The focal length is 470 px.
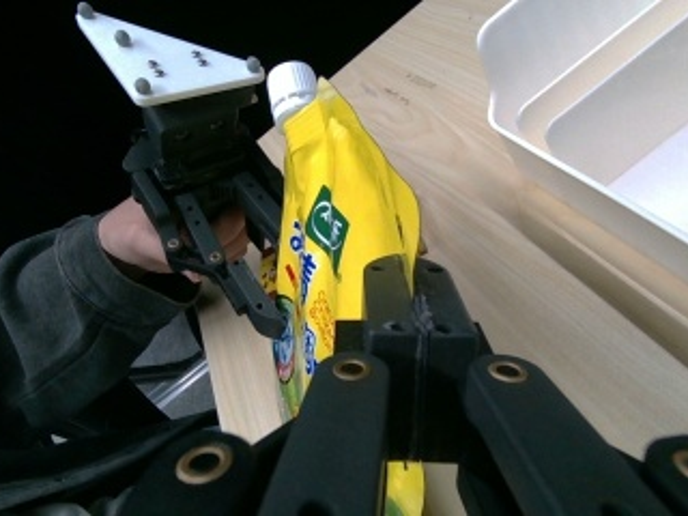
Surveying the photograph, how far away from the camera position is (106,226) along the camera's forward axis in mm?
340

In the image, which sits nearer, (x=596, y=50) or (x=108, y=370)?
(x=596, y=50)

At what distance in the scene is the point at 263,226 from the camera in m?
0.26

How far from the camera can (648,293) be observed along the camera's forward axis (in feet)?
0.70

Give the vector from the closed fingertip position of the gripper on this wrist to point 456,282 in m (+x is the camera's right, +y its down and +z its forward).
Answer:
(0.056, 0.008, 0.167)

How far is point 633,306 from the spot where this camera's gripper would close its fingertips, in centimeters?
16.2

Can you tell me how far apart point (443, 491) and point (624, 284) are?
131 mm

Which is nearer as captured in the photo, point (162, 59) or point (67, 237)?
point (162, 59)

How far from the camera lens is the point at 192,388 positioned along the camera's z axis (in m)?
1.43

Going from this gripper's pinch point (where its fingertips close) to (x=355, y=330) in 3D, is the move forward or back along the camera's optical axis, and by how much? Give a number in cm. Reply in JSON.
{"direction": "back", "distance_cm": 2.1}

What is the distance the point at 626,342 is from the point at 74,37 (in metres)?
1.06

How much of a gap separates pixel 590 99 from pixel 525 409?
0.21 m

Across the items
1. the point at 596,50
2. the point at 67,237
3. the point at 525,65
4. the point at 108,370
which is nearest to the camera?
the point at 596,50

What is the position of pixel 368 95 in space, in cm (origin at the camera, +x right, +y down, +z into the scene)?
(2.6, -16.5, 47.5)

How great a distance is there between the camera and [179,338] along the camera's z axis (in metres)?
1.56

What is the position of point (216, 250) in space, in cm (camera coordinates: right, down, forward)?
(-6.5, -0.4, 24.1)

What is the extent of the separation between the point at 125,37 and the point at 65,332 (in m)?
0.25

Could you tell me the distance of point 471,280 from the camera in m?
0.28

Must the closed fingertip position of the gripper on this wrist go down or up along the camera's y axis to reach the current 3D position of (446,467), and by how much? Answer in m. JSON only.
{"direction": "down", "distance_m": 0.093}

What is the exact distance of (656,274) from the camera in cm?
21.8

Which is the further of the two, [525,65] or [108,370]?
[108,370]

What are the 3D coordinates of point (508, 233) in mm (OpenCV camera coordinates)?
(99, -15, 279)

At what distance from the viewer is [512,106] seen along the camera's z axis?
0.894 feet

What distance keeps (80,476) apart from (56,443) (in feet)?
0.26

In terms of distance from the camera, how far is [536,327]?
0.773 feet

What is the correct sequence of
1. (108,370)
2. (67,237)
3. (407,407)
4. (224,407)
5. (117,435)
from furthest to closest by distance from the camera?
(117,435)
(108,370)
(67,237)
(224,407)
(407,407)

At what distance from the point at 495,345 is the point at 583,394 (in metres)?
0.05
